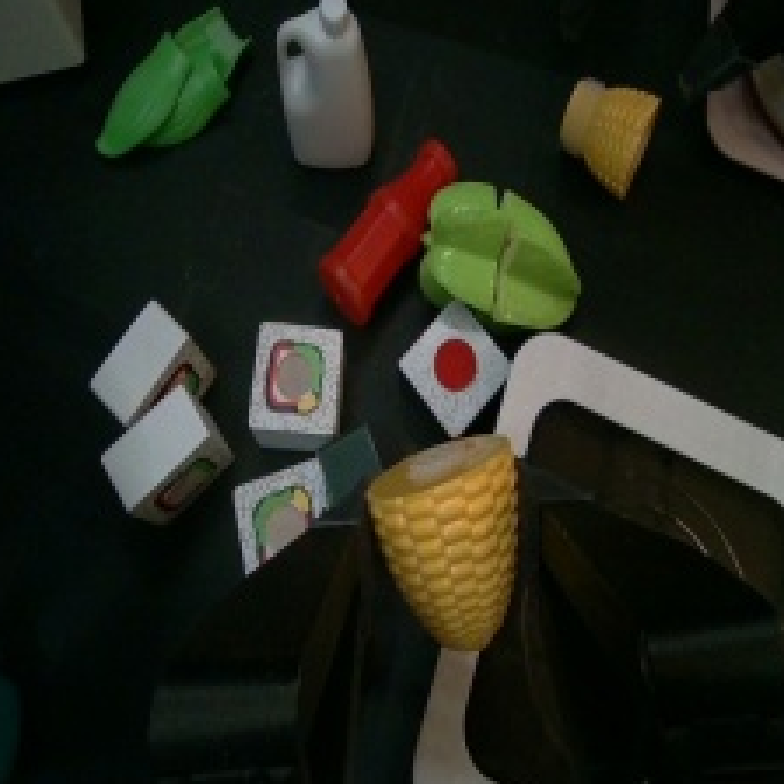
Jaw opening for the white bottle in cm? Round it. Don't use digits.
four centimetres
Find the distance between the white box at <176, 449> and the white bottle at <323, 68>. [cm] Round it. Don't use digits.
thirteen centimetres
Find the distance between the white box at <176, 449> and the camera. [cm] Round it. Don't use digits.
twenty-one centimetres
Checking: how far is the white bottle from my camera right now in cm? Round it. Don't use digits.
twenty-three centimetres
